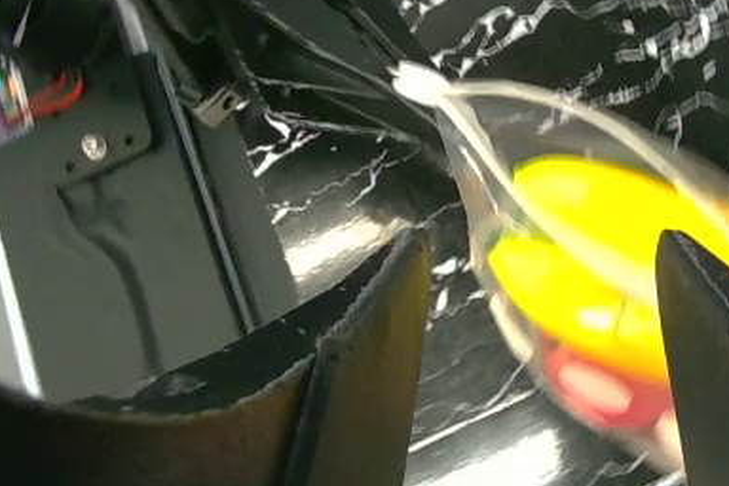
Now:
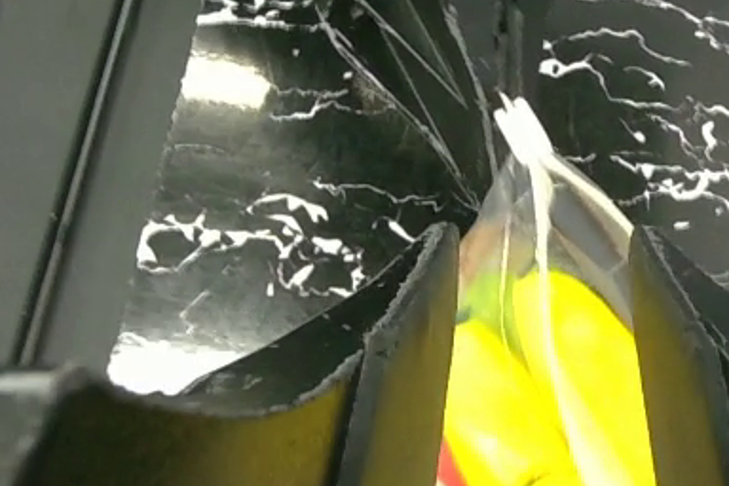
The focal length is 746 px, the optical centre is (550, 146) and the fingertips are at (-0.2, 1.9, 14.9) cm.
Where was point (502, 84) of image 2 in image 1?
[390, 64]
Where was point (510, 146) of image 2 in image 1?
[418, 100]
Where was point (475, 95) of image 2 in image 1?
[380, 86]
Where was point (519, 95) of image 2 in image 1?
[402, 62]
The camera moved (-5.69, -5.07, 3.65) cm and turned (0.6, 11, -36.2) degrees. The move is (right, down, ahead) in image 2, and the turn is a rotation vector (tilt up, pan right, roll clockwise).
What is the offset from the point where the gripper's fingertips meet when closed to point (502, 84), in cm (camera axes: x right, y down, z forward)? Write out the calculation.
Match in image 1: (390, 64)
Lens distortion: small
Corrected for the turn = (390, 64) rotated by (-0.6, -11, 36.2) degrees = (326, -61)
Parallax in x = 326 − 502 = -176 px
Pixels from centre = 326 − 550 = -224 px
Depth = (focal length × move right − pixels from centre × move ahead) / parallax = (746 × (-5.69) − (-224) × 3.65) / (-176) = (-4244.74 − (-817.6)) / (-176) = -3427.14 / (-176) = 19.5 cm
Right of the camera = (x − centre x) × depth / focal length = (502 − 550) × 19.5 / 746 = -1.3 cm
Down from the camera = (y − centre y) × depth / focal length = (84 − 146) × 19.5 / 746 = -1.6 cm
Offset = (right, down, depth) − fingertips = (-1.3, -1.6, 19.5) − (-0.2, 1.9, 14.9) = (-1.1, -3.5, 4.6) cm
Between the fingers? no
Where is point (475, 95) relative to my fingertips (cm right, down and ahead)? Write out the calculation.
Match in image 1: (380, 86)
Lens distortion: small
Corrected for the turn = (380, 86) rotated by (-0.6, -11, 36.2) degrees = (303, -49)
Parallax in x = 303 − 475 = -172 px
Pixels from centre = 303 − 550 = -247 px
Depth = (focal length × move right − pixels from centre × move ahead) / parallax = (746 × (-5.69) − (-247) × 3.65) / (-172) = (-4244.74 − (-901.55)) / (-172) = -3343.19 / (-172) = 19.4 cm
Right of the camera = (x − centre x) × depth / focal length = (475 − 550) × 19.4 / 746 = -2.0 cm
Down from the camera = (y − centre y) × depth / focal length = (95 − 146) × 19.4 / 746 = -1.3 cm
Offset = (right, down, depth) − fingertips = (-2.0, -1.3, 19.4) − (-0.2, 1.9, 14.9) = (-1.8, -3.2, 4.5) cm
Between the fingers? no
